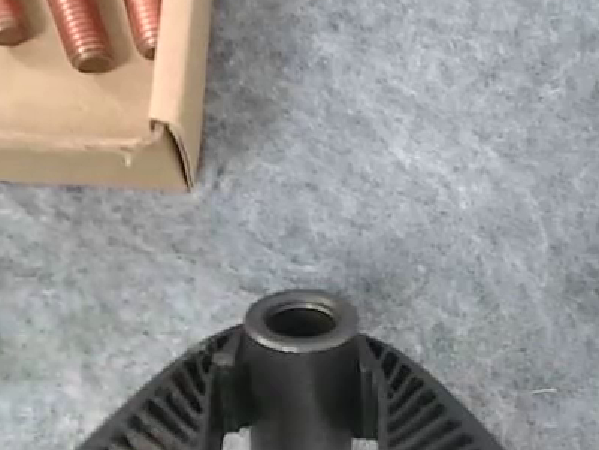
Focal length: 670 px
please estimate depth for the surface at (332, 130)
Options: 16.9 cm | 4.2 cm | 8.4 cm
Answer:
16.9 cm
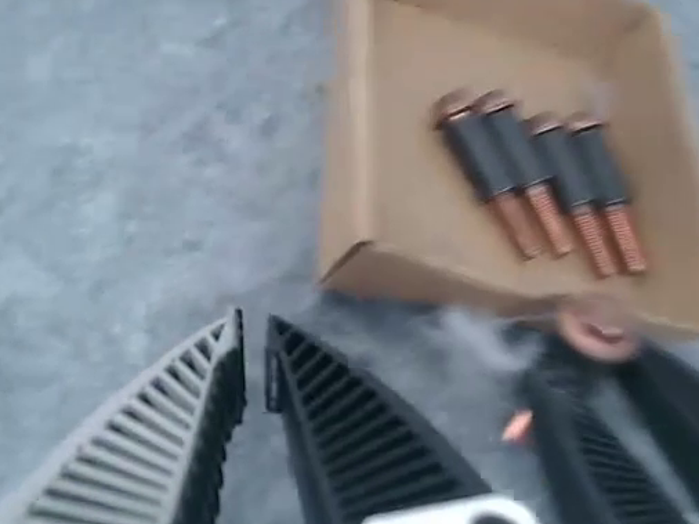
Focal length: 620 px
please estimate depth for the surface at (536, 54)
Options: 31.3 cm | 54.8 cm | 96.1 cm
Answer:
31.3 cm
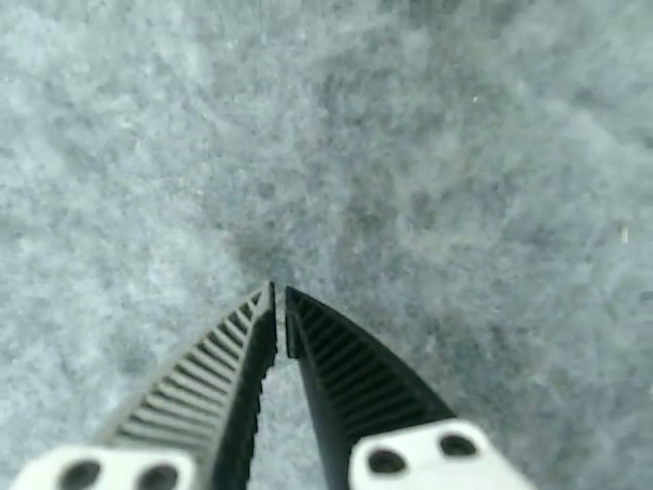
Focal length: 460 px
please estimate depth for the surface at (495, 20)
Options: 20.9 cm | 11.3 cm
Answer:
11.3 cm
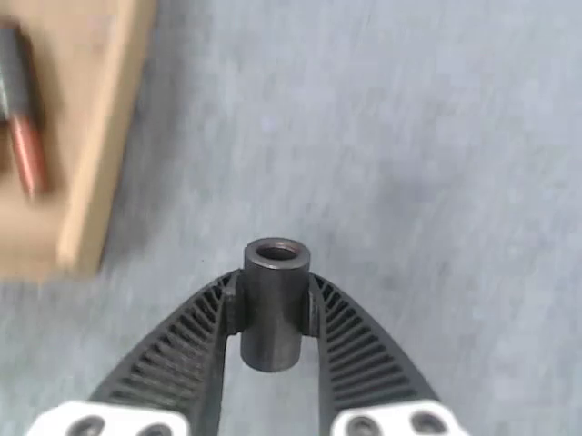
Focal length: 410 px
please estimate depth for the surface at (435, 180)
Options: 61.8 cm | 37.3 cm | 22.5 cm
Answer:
22.5 cm
